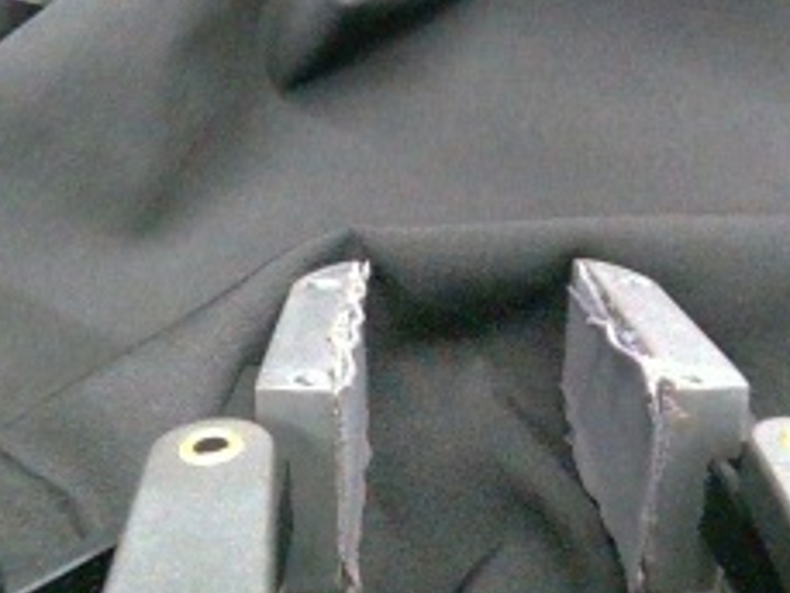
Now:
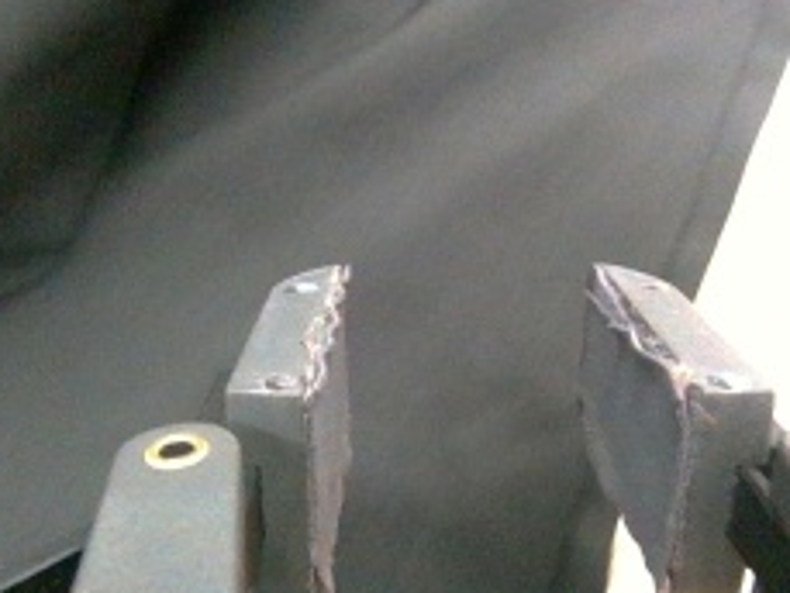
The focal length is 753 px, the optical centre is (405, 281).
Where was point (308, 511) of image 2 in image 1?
moved
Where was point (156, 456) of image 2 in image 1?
on the gripper
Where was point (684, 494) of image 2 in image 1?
moved
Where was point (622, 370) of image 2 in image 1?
on the gripper
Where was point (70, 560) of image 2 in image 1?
on the gripper
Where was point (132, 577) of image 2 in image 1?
on the gripper
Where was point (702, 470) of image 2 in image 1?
moved
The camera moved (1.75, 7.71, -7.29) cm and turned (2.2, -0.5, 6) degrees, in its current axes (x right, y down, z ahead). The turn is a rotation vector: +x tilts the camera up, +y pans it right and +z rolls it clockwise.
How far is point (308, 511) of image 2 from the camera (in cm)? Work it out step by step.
Match in image 1: it moved, so can't triangulate
Depth by eye ≈ 7.3 cm
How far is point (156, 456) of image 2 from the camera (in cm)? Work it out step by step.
Match in image 1: it moves with the camera, so can't triangulate
Depth by eye ≈ 6.8 cm
